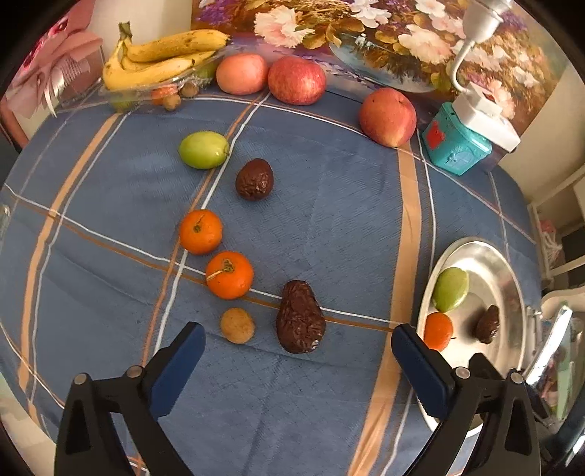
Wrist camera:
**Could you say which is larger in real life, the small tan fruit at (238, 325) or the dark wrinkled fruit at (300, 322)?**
The dark wrinkled fruit.

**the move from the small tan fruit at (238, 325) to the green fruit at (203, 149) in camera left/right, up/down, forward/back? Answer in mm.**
Left: 44mm, up: 146mm, forward: 29mm.

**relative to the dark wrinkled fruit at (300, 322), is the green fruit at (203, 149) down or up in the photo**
Up.

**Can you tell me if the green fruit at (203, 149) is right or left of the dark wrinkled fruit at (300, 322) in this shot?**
Left.

